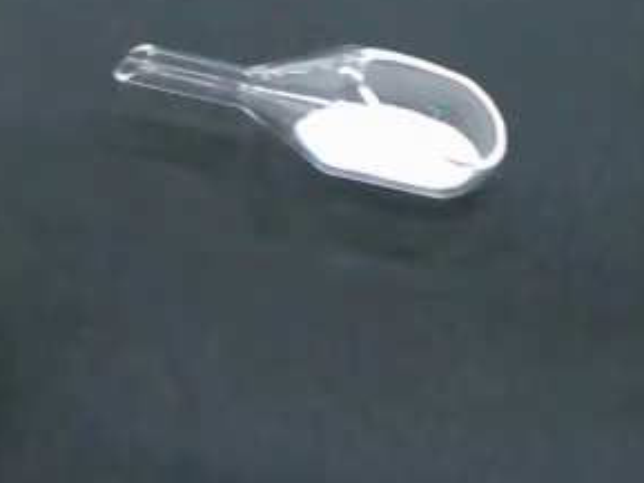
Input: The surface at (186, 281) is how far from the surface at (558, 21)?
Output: 6.0 inches
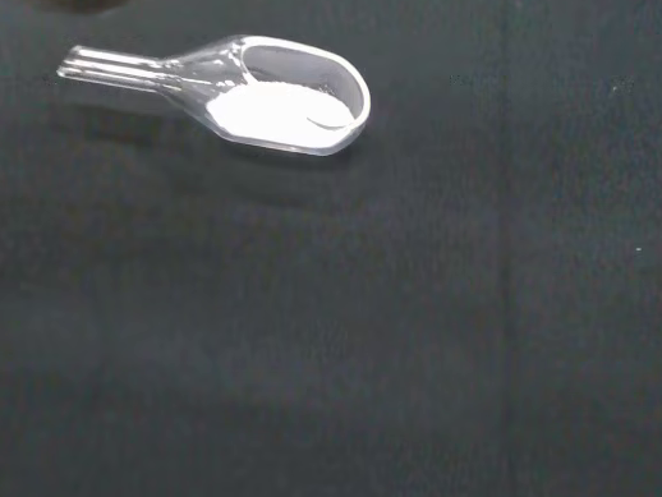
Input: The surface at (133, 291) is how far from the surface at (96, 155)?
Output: 2.1 inches
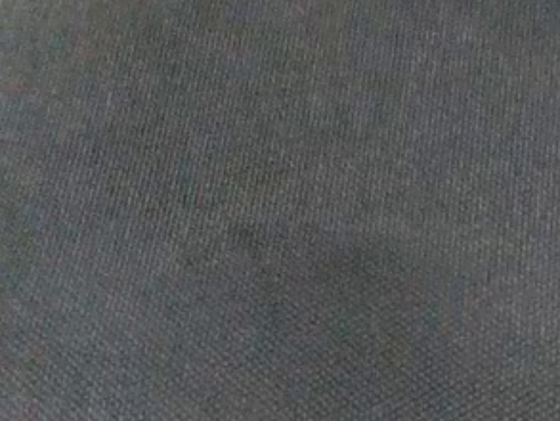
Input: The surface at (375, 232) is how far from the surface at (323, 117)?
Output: 0.7 inches
